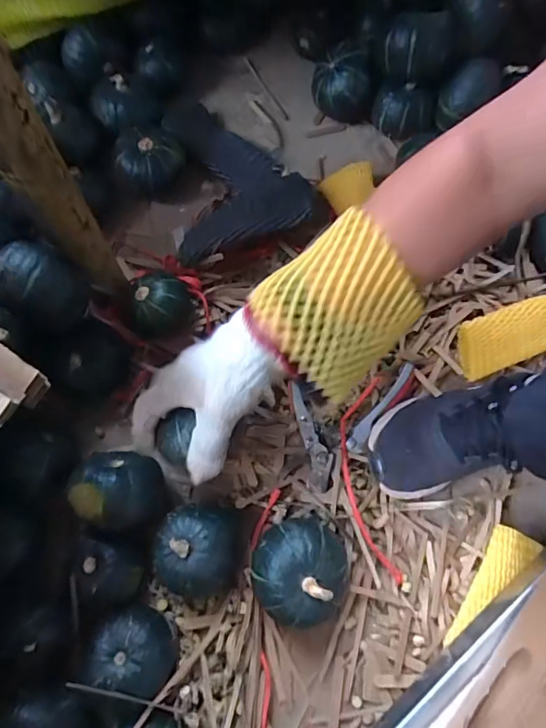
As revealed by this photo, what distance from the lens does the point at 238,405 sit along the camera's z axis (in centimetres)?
35.3

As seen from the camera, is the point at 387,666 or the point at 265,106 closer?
the point at 387,666

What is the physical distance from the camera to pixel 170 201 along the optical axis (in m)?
0.57

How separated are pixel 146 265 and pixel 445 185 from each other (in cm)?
36.3

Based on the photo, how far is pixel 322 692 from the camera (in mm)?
423

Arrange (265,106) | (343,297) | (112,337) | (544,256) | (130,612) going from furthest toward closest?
(265,106) > (544,256) > (112,337) > (130,612) > (343,297)

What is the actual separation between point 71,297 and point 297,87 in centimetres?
45.7

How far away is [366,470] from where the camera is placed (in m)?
0.48

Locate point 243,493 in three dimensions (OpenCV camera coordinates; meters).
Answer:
(-0.031, 0.136, 0.474)

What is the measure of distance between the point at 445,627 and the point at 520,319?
0.32 m

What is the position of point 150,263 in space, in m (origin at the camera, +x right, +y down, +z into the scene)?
(-0.148, -0.121, 0.543)

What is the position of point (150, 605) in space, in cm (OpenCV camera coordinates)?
(-11.8, 23.4, 43.4)

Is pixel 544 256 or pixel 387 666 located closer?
pixel 387 666

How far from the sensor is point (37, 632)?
39.2 cm

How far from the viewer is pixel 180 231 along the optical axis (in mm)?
552

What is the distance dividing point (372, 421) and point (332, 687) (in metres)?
0.26

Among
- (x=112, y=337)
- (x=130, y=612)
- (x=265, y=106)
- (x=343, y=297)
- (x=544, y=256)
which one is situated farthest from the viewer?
(x=265, y=106)

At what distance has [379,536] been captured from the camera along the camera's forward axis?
1.524 ft

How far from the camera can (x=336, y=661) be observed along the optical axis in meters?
0.43

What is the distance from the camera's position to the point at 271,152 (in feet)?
2.01

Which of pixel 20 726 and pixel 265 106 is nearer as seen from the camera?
pixel 20 726

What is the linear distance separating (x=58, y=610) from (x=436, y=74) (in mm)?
719

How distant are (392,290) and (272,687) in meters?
0.38
